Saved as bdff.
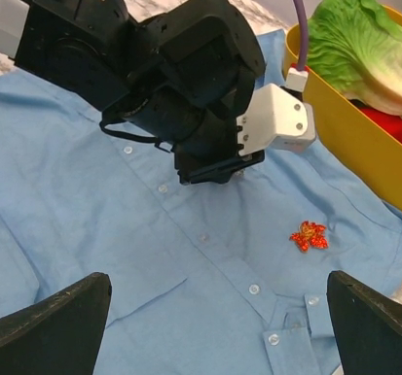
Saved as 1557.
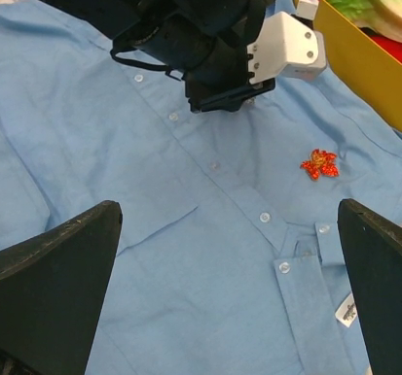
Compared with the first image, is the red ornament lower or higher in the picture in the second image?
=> higher
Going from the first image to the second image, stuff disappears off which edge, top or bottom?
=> top
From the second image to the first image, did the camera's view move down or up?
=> up
